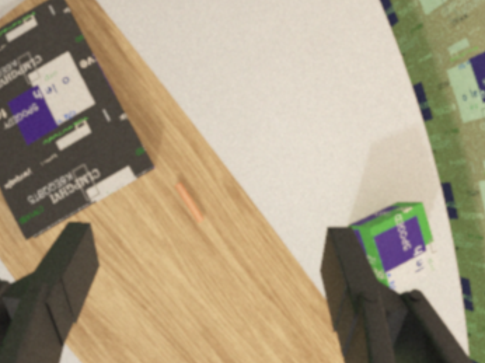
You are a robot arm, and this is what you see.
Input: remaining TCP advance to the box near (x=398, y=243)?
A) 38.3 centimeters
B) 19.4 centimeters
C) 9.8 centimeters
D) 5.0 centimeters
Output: B)
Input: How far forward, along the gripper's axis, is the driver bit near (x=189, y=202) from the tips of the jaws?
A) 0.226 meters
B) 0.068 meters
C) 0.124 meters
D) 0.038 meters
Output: A)
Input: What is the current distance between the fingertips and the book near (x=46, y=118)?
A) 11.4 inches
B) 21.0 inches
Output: A)
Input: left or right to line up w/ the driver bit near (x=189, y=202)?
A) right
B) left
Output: B)
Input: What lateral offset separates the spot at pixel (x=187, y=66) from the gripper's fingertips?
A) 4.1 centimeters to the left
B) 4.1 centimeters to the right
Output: A)
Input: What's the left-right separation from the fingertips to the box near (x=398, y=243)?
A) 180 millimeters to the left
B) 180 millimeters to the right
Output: B)
